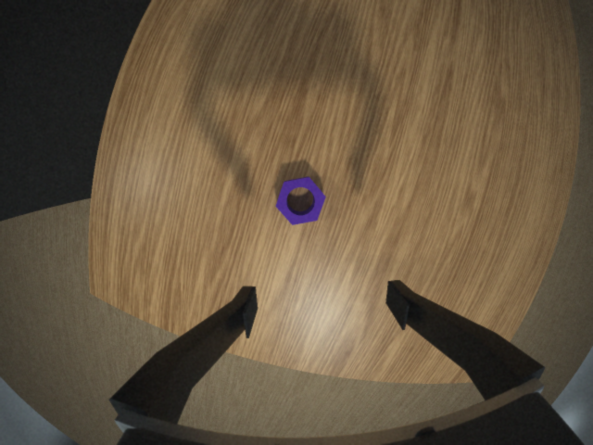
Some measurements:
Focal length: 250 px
1. Judge whether the nut at column 300, row 214 lies more than 8 centimetres away from the camera.
Yes
2. Hey, which is nearer the camera, the spot at pixel column 533, row 304 or the spot at pixel column 246, row 184?
The spot at pixel column 246, row 184
3. For this image, determine the depth of the spot at pixel column 393, row 98. Round it. Don't use digits.
Eighteen centimetres
4. Compute the depth of the spot at pixel column 480, row 50 in camera coordinates. Round it. Don't use digits.
Seventeen centimetres
5. From the camera, how far is the spot at pixel column 413, row 179? Round it. Don't use digits.
Twenty centimetres
6. how far apart the spot at pixel column 246, row 184 and the nut at column 300, row 214
Round it. Don't use digits.
Five centimetres
